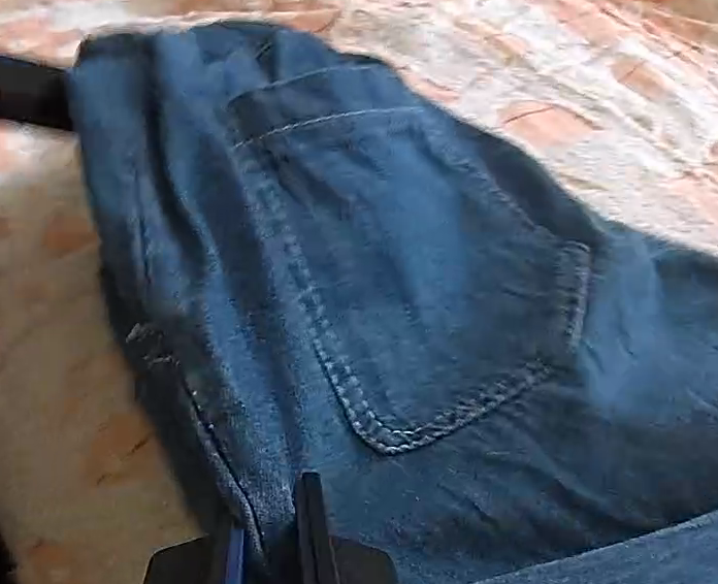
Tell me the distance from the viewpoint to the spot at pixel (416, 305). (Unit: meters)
0.18 meters

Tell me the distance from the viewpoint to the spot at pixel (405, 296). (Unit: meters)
0.19 meters

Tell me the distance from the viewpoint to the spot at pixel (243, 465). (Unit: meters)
0.13 meters

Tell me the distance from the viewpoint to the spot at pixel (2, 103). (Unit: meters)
0.16 meters

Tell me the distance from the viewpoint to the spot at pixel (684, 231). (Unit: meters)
0.28 meters

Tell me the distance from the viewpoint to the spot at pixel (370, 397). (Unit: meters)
0.16 meters

